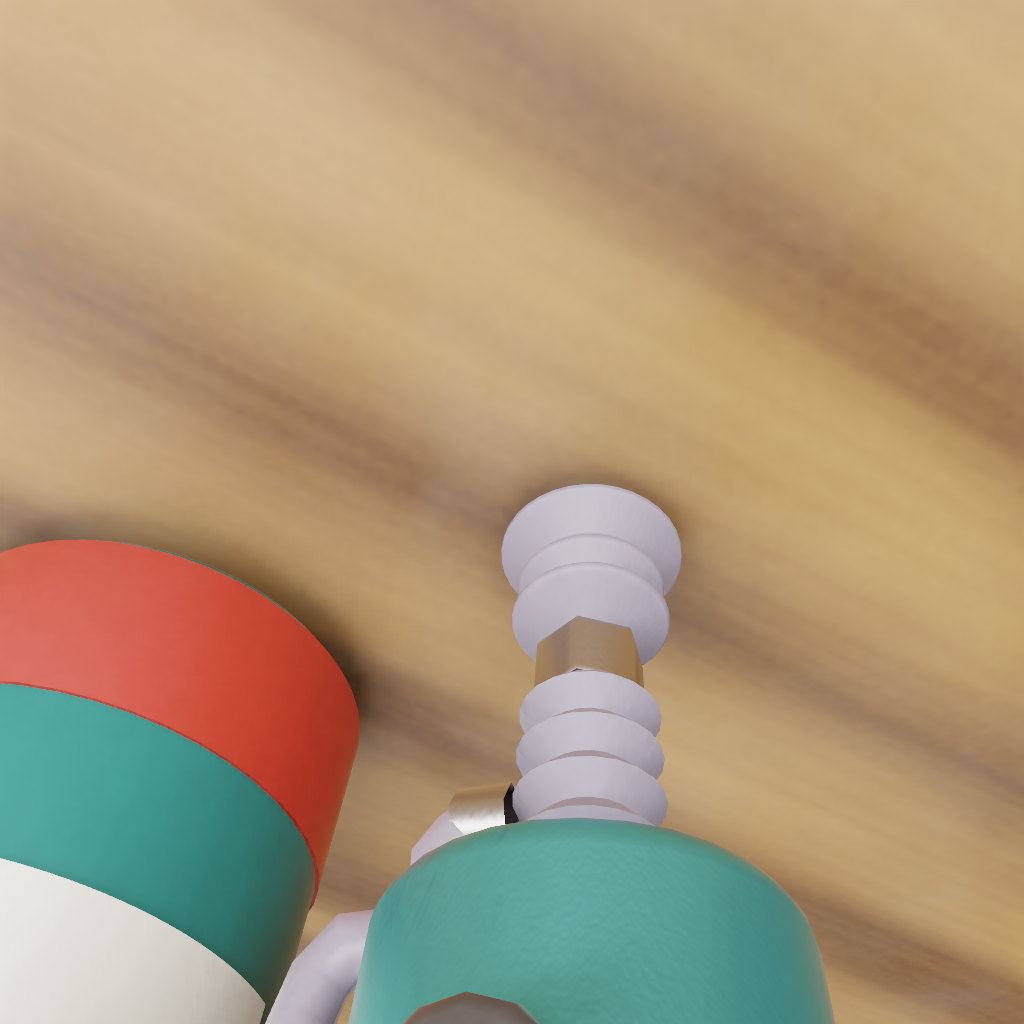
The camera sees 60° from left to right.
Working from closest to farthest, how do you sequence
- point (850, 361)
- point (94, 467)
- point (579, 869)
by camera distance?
point (579, 869)
point (850, 361)
point (94, 467)

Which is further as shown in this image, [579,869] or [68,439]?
[68,439]

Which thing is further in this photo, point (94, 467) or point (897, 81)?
point (94, 467)

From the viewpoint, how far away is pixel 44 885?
0.090 meters

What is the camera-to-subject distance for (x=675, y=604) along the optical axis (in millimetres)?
135

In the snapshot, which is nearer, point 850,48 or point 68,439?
point 850,48

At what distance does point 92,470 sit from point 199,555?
2.0 centimetres

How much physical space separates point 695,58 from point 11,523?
117 millimetres

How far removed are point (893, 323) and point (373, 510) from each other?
0.073 metres

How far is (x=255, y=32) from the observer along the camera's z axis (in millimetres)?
91

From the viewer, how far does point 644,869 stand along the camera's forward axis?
0.066 meters

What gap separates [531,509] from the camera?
0.119 meters

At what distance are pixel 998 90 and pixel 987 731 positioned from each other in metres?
0.101

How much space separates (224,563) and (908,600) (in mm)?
103

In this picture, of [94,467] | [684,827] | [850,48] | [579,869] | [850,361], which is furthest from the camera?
[684,827]

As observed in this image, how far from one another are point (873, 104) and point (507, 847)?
79 mm

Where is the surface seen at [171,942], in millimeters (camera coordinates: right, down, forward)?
(-36, 46, 95)

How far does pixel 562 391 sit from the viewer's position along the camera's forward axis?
114 mm

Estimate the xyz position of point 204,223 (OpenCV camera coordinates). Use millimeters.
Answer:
(-36, -34, 104)

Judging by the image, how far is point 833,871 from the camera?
175mm

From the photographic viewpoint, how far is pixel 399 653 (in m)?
0.147

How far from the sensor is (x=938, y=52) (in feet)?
0.284

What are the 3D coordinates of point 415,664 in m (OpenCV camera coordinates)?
(-0.016, 0.025, 0.149)
